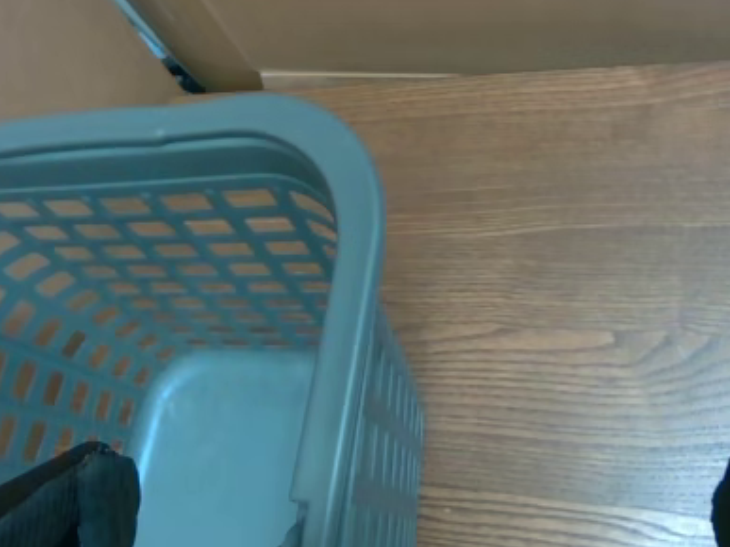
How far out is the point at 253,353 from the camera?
1.625 ft

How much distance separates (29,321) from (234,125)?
0.793 ft

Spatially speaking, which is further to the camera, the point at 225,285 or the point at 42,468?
the point at 225,285

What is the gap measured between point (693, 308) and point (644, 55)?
25.5 centimetres

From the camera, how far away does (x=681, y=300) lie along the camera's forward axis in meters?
0.438

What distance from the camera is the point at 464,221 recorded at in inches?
20.59

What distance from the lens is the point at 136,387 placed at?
496 millimetres

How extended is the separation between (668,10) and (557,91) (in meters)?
0.113

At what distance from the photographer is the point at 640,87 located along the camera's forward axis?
52.2cm

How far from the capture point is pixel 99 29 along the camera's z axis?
66.6 cm

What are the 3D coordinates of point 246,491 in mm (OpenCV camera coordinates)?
(-88, 163, 469)

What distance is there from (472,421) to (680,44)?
0.384 meters

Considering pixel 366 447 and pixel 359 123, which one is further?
pixel 359 123

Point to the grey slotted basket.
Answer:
(323, 300)

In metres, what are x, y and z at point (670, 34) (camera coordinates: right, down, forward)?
(0.273, -0.213, 0.520)

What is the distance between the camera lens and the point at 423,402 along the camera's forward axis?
0.469 m

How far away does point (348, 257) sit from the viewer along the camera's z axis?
0.694ft

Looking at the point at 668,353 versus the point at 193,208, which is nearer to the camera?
the point at 193,208
